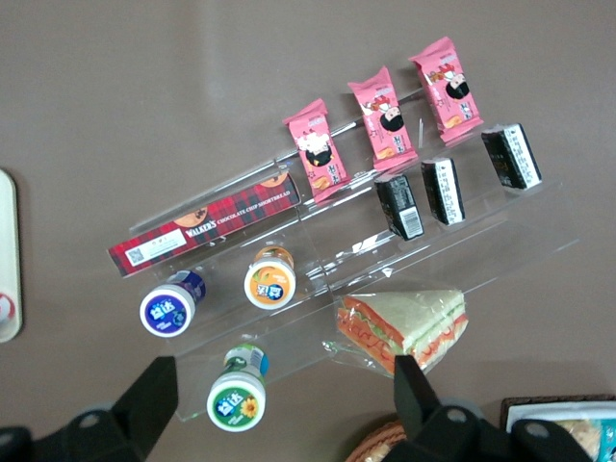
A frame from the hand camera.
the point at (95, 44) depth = 50.9cm.
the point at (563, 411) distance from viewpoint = 58.1cm.
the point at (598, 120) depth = 54.8cm.
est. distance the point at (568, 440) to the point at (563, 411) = 64.4cm.
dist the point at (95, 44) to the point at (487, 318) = 71.0cm.
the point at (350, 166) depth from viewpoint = 54.3cm.
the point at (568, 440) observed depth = 8.6cm.
